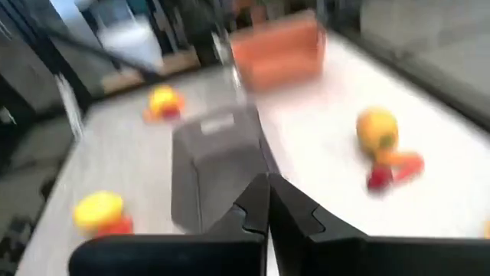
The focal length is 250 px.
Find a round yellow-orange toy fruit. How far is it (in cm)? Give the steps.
Position in the image: (97, 211)
Endpoints: (91, 194), (105, 225)
Apparent span = sqrt((105 - 91)^2 + (225 - 194)^2) = 34 px
Physical span: about 5.2 cm
Depth = focal length * physical span / apparent span = 250 * 5.2 / 34 = 38.2 cm
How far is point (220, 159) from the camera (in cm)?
43.9
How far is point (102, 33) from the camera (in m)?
2.285
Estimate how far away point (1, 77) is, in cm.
244.5
